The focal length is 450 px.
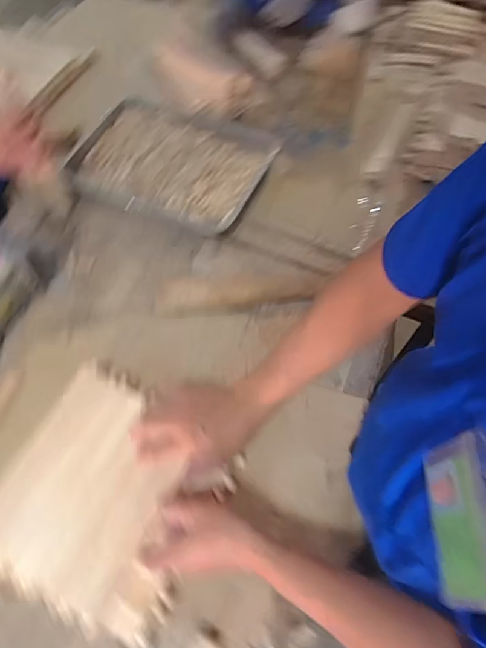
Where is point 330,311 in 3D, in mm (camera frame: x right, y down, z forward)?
(98, -15, 502)

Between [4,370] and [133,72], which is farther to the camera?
[133,72]

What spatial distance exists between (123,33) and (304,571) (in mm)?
1513

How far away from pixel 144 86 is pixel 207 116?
0.825ft

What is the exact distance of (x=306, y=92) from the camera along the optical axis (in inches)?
42.07

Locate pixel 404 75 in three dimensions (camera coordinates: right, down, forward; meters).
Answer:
(0.764, -1.180, 2.127)

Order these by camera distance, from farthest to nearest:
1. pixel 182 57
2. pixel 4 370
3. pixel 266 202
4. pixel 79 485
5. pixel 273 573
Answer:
pixel 182 57 → pixel 266 202 → pixel 4 370 → pixel 79 485 → pixel 273 573

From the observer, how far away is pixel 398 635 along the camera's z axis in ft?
1.294

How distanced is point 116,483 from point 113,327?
28.4cm

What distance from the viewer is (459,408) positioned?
0.312 meters

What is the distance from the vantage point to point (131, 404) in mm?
632

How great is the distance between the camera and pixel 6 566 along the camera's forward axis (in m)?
0.527

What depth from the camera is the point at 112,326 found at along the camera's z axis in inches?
30.57

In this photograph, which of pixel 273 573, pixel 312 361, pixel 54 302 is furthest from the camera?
pixel 54 302

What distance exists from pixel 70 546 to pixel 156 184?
0.689 m

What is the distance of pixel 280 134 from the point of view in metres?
1.031

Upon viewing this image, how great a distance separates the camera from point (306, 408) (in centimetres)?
66.4

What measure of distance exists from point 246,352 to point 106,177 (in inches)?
19.70

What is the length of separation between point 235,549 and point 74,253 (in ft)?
1.989

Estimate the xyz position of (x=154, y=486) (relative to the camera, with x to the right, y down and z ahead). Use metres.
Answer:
(-0.116, 0.214, 0.588)

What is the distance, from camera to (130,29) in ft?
4.474

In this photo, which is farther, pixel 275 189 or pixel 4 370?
pixel 275 189

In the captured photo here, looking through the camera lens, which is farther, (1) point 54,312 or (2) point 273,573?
(1) point 54,312
